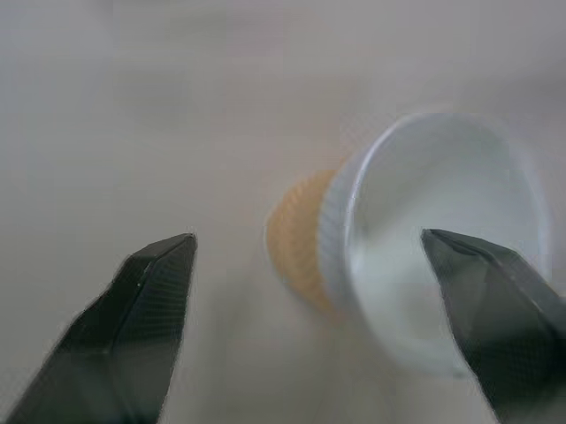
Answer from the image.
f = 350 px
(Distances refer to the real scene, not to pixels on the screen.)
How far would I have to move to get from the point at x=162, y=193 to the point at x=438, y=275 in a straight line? 111 mm.
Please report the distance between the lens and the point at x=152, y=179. 149 mm.
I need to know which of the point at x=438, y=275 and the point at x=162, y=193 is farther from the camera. The point at x=162, y=193.
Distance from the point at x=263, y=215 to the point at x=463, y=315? 96 mm.
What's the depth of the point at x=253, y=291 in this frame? 151 mm.
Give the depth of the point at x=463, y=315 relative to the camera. 79 mm.
